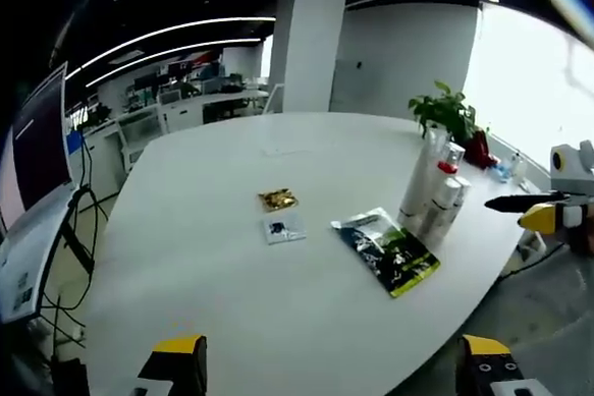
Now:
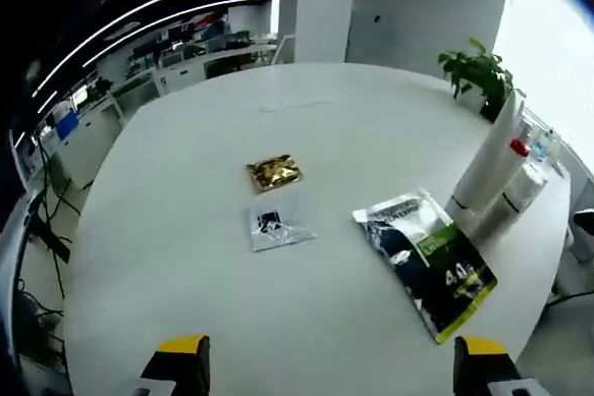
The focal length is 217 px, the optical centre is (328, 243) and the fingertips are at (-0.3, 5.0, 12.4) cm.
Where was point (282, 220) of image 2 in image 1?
[286, 227]
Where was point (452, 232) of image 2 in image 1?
[402, 234]
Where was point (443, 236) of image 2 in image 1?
[395, 236]
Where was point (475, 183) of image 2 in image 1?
[412, 196]
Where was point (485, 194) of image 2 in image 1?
[422, 204]
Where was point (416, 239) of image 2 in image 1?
[374, 238]
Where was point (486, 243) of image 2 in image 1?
[428, 237]
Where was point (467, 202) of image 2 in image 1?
[410, 210]
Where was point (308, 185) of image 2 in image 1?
[302, 208]
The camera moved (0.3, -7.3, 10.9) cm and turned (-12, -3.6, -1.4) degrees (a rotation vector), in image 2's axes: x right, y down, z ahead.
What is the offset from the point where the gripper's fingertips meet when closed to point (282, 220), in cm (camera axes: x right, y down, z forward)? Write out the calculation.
In image 1: (286, 227)
Lens distortion: small
With the camera's turn undone = (286, 227) rotated by (12, 3.6, 1.4) degrees = (300, 179)
Shift in y = 179 - 220 = -41 px
Pixels from centre = 179 - 243 = -64 px
Depth = (focal length × move down - pixels from centre × move ahead) / shift = (217 × (-7.3) - (-64) × 10.9) / (-41) = (-1584.1 - (-697.6)) / (-41) = -886.5 / (-41) = 21.6 cm
Right of the camera = (x - centre x) × depth / focal length = (282 - 328) × 21.6 / 217 = -4.6 cm
Down from the camera = (y - centre y) × depth / focal length = (220 - 243) × 21.6 / 217 = -2.3 cm
From the fingertips = (right, down, depth) - fingertips = (-4.6, -2.3, 21.6) - (-0.3, 5.0, 12.4) = (-4.3, -7.3, 9.2) cm
If I closed now, would that point be between the fingertips? no
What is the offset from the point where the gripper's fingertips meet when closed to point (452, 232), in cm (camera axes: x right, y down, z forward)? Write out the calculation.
In image 1: (402, 234)
Lens distortion: significant, but it mostly cancels in the depth
With the camera's turn undone = (402, 234) rotated by (12, 3.6, 1.4) degrees = (421, 189)
Shift in y = 189 - 232 = -43 px
Pixels from centre = 189 - 243 = -54 px
Depth = (focal length × move down - pixels from centre × move ahead) / shift = (217 × (-7.3) - (-54) × 10.9) / (-43) = (-1584.1 - (-588.6)) / (-43) = -995.5 / (-43) = 23.2 cm
Right of the camera ≈ 15.1 cm
Down from the camera ≈ -1.3 cm
From the fingertips = (right, down, depth) - fingertips = (15.1, -1.3, 23.2) - (-0.3, 5.0, 12.4) = (15.4, -6.3, 10.8) cm
If I closed now, would that point be between the fingertips? no
